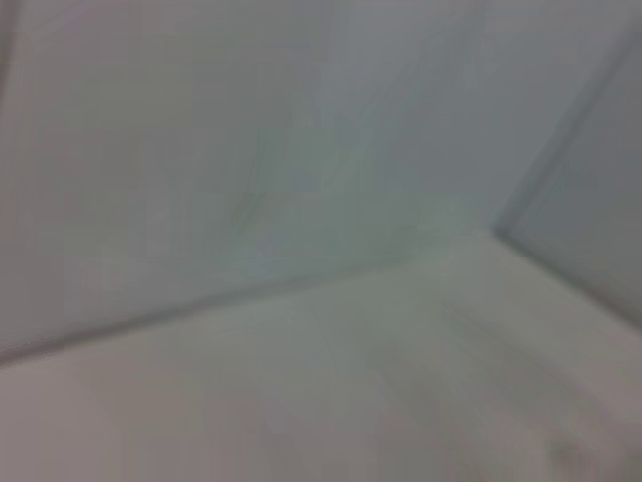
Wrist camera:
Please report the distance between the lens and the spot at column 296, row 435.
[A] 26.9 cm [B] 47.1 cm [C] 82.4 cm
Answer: B
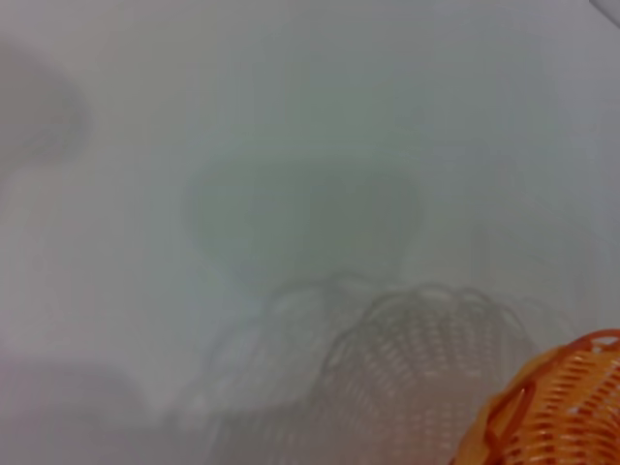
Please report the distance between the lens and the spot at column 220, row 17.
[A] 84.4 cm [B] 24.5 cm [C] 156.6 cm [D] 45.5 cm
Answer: B
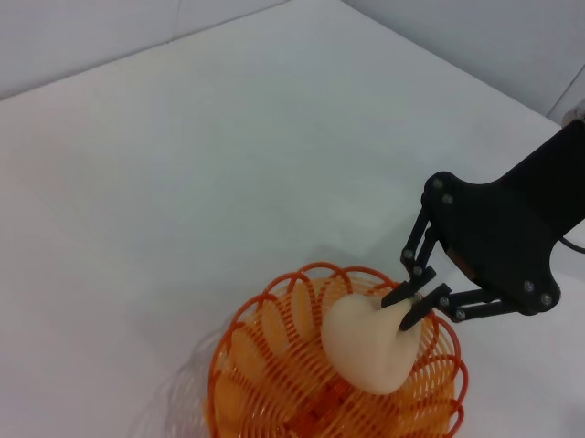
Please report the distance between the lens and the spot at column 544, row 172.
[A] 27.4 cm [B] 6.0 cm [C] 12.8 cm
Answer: A
